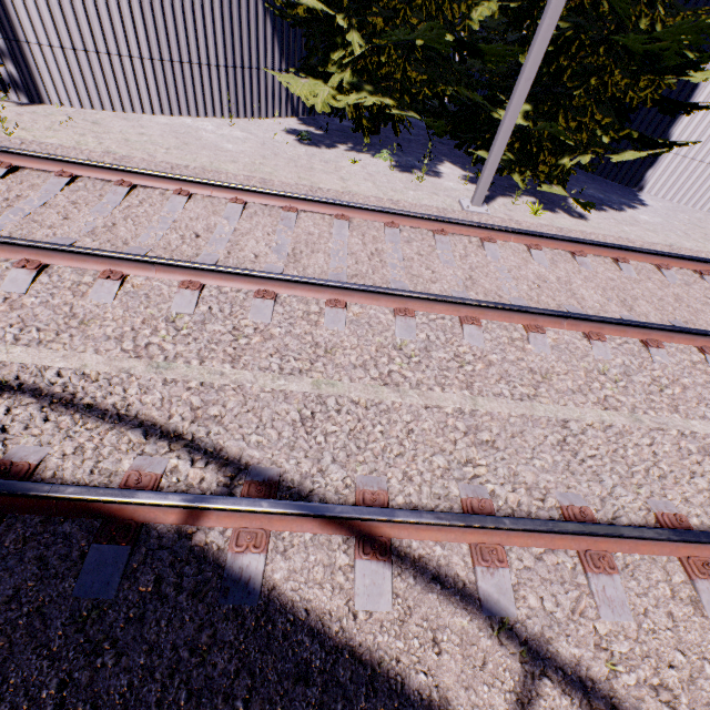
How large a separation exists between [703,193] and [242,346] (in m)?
12.2

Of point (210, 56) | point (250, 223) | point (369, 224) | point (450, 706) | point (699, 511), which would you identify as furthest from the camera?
point (210, 56)

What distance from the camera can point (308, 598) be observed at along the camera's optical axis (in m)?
2.07

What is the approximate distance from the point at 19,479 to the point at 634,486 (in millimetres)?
4473

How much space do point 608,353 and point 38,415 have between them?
18.1ft

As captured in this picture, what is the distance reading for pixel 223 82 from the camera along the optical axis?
7.94m

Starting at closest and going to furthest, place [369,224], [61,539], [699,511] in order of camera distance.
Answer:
[61,539], [699,511], [369,224]

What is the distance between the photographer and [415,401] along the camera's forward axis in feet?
11.2

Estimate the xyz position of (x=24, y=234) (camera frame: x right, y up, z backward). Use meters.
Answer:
(-3.72, 1.36, -4.00)

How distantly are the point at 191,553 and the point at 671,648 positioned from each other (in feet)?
9.82

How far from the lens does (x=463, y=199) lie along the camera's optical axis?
6977mm

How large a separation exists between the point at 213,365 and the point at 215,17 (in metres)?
8.07

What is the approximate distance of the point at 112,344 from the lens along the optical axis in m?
3.24

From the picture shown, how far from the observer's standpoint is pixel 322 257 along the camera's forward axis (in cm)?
461

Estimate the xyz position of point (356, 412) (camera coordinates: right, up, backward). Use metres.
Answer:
(0.01, -0.50, -3.13)

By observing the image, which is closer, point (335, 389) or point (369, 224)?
point (335, 389)

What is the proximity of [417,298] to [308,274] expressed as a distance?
1348mm

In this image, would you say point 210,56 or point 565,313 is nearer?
point 565,313

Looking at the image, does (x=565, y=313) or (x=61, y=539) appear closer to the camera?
(x=61, y=539)

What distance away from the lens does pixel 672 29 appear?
18.6ft

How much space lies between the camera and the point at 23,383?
9.25 feet

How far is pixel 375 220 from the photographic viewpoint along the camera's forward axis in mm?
5445

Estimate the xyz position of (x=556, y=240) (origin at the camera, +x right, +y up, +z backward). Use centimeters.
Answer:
(326, 186, -574)
